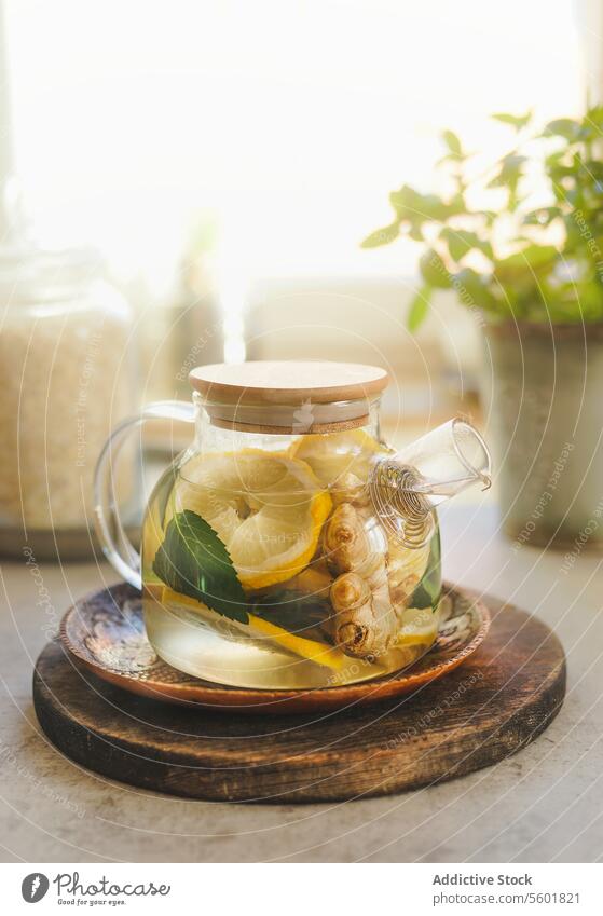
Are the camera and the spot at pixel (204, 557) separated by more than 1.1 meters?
no
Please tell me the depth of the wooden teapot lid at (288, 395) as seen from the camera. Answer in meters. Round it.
0.64 meters
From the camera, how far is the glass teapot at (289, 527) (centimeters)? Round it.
65 centimeters
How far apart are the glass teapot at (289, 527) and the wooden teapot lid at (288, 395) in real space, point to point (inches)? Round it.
2 inches
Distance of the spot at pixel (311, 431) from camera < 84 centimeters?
yes
